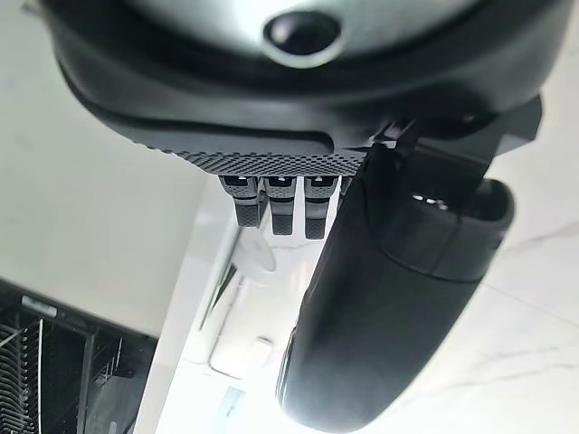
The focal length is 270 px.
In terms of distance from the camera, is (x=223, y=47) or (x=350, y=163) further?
(x=350, y=163)

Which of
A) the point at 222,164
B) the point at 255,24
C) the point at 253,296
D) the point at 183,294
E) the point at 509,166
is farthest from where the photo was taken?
the point at 253,296

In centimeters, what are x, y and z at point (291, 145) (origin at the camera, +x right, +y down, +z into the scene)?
(-0.3, -1.9, 6.4)

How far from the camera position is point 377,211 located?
60 millimetres

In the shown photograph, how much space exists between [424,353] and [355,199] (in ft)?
0.14

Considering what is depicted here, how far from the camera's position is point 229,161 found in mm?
90

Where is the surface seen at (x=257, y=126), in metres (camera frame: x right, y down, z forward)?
(-0.010, -0.022, 0.058)

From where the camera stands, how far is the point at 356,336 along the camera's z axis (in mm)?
71

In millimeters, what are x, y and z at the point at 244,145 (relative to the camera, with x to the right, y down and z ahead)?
(-14, -20, 65)

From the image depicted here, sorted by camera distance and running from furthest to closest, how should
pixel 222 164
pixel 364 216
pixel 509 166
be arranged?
1. pixel 509 166
2. pixel 222 164
3. pixel 364 216

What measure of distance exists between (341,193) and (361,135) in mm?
104

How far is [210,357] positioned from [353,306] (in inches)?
46.06

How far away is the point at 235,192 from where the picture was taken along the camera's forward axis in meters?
0.16

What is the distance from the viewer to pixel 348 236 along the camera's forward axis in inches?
2.56

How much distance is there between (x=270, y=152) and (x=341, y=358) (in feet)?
0.19

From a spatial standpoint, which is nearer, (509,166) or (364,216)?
(364,216)

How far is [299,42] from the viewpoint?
45 millimetres

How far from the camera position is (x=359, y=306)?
6.7cm

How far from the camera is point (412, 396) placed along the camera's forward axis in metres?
0.99

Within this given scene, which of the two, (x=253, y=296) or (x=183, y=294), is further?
(x=253, y=296)

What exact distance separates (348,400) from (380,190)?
0.06 metres

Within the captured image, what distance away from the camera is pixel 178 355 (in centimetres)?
40.3
